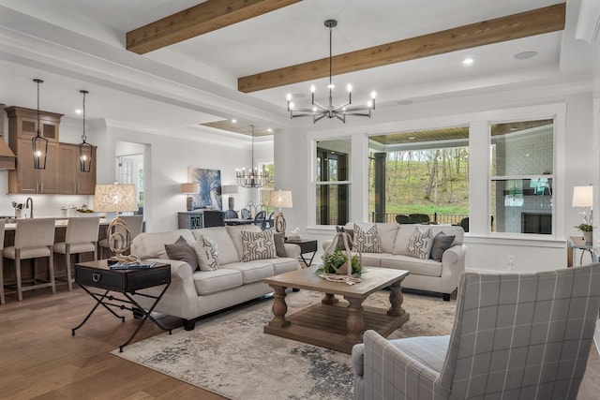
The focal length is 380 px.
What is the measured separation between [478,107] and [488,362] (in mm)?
5388

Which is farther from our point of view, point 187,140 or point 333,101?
point 187,140

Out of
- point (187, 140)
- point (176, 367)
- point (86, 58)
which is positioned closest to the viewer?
point (176, 367)

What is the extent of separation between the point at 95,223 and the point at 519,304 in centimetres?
565

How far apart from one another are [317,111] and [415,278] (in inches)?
94.0

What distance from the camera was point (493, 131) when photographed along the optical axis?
235 inches

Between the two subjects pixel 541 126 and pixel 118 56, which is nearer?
pixel 118 56

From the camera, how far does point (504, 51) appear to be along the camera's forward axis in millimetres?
4555

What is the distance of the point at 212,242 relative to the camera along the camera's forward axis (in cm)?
424

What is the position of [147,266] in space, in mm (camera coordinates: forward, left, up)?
(3357, 1329, -581)

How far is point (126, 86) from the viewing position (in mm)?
4672

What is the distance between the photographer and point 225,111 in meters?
6.13

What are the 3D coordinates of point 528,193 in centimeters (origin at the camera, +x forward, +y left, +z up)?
(571, -339, 10)

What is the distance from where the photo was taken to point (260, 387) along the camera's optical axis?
251 cm

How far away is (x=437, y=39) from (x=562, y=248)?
3.44 meters

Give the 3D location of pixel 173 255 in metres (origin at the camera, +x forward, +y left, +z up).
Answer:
(3.87, 1.27, -0.56)

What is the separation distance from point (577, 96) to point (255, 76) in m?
4.41

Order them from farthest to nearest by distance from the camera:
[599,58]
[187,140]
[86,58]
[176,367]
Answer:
1. [187,140]
2. [86,58]
3. [599,58]
4. [176,367]

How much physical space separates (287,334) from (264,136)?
7.71 meters

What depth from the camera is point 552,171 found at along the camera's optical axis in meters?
5.50

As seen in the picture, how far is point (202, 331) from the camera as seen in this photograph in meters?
3.56

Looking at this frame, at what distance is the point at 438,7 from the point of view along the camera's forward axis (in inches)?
142

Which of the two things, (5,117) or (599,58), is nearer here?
(599,58)
